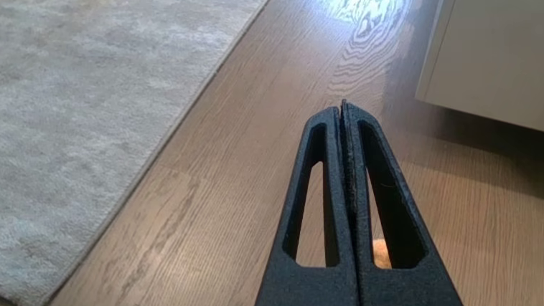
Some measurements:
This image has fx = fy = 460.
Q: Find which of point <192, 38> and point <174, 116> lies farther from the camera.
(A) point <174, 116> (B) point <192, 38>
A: (B)
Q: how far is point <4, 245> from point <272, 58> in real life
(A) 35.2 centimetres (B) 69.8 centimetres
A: (B)
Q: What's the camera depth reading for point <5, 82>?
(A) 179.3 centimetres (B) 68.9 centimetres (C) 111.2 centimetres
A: (C)
